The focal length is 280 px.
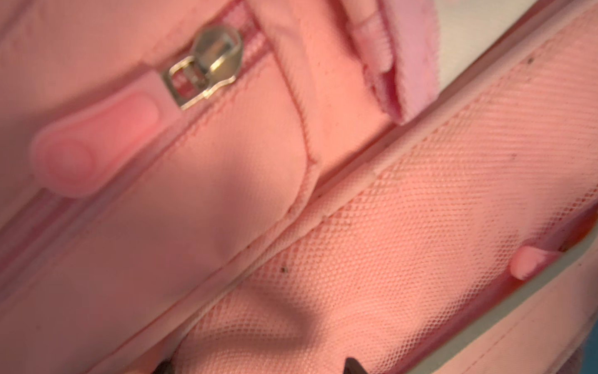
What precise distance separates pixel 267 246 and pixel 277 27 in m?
0.059

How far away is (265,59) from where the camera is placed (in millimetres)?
65

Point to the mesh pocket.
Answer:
(425,214)

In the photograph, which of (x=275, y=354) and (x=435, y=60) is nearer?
(x=435, y=60)

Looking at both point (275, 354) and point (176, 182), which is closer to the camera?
point (176, 182)

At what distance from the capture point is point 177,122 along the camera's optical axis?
6.1 cm

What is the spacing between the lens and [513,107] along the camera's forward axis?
4.08 inches

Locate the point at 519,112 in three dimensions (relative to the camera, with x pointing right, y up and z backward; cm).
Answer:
(7.2, 2.3, -10.5)

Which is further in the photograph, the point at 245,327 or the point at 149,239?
the point at 245,327

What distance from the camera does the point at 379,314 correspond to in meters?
0.115

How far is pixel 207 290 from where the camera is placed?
0.086m

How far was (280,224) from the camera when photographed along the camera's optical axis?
0.088 metres

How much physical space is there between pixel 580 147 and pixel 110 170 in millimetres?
162

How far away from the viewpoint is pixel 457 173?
10.3cm

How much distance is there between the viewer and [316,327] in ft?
0.342

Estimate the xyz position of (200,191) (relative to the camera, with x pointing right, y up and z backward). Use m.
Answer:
(-0.026, -0.001, -0.072)

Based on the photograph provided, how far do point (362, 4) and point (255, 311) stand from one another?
0.091m

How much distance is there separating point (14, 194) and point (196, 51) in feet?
0.161
